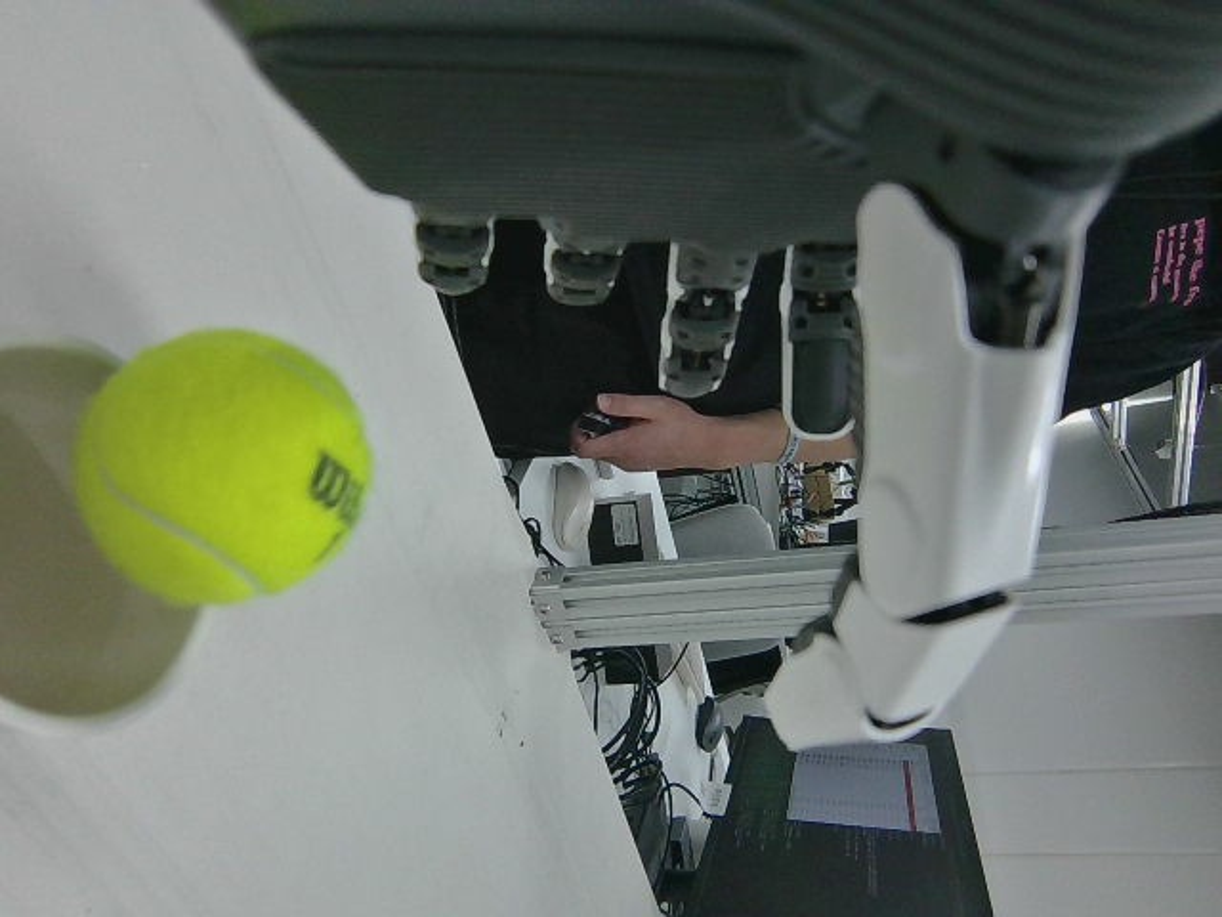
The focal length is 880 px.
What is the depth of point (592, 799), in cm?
78.0
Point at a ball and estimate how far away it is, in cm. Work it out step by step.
Location: (222, 463)
Edges: (184, 337), (257, 594)
Size in pixels = √((257 - 184)² + (594 - 337)²) = 267 px
Actual size ≈ 6.6 cm
Distance from the camera = focal length × actual size / size in pixels = 880 × 6.6 / 267 = 21.8 cm
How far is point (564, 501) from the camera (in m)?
1.004
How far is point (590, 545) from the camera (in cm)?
110.1
